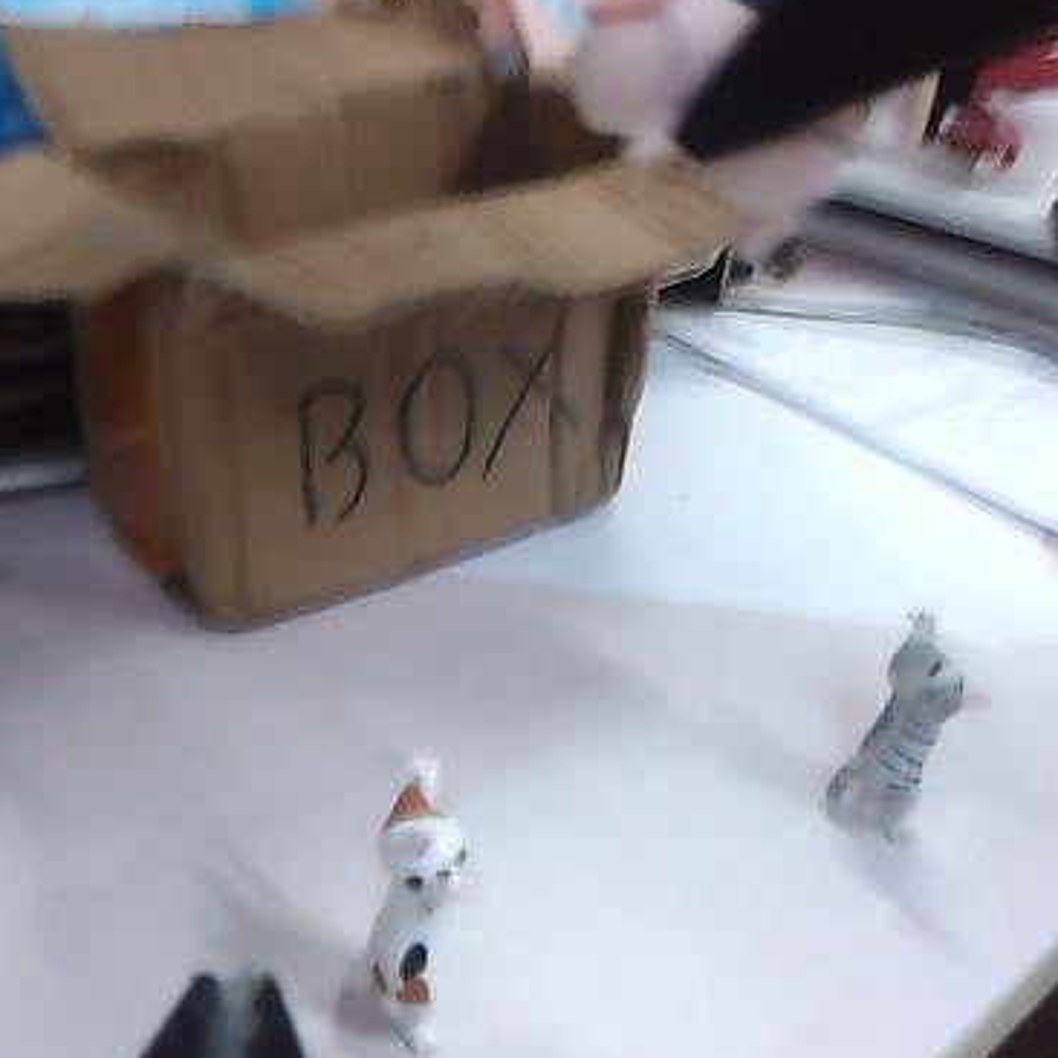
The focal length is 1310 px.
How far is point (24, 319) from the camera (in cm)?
46.5
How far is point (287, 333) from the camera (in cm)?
39.4
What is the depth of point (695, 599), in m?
0.462
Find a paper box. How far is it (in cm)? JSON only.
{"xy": [354, 261], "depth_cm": 34.8}
